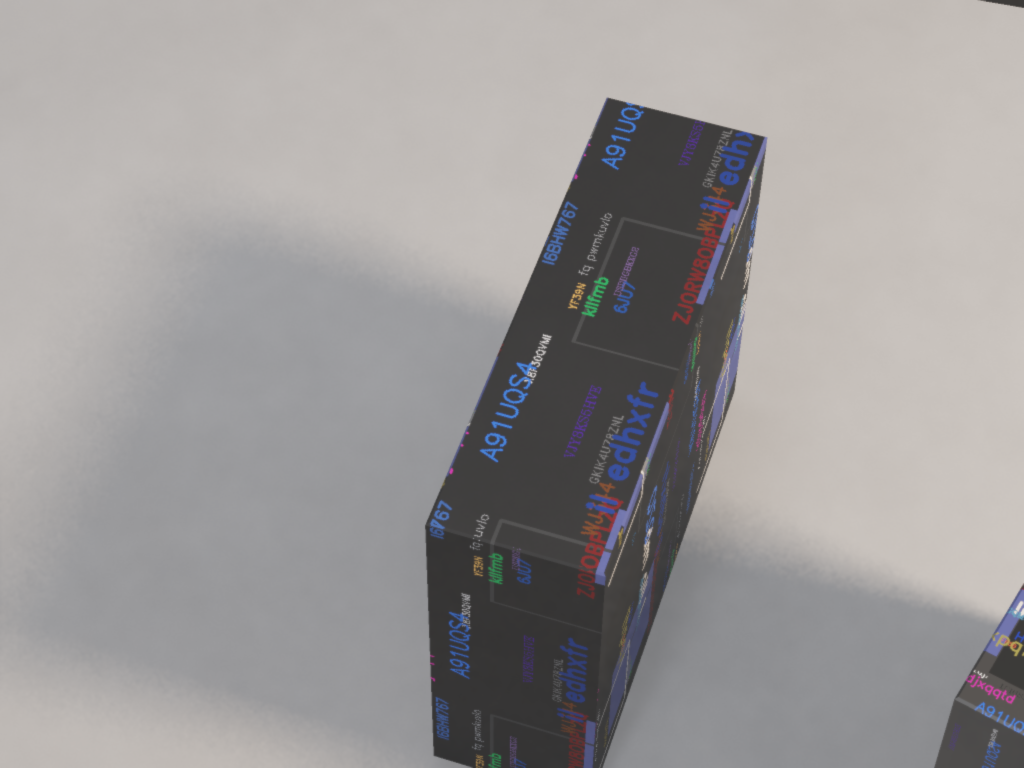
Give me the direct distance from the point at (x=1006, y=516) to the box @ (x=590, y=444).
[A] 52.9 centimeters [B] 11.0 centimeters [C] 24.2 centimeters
C
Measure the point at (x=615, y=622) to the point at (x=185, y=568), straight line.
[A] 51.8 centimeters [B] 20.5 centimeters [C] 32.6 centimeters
B
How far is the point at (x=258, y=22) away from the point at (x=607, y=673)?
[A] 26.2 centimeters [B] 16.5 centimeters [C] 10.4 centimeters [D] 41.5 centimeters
D
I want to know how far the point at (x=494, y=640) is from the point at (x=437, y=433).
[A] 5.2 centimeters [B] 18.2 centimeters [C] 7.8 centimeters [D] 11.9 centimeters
B
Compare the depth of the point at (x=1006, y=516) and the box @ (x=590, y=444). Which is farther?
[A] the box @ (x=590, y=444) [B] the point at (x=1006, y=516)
B
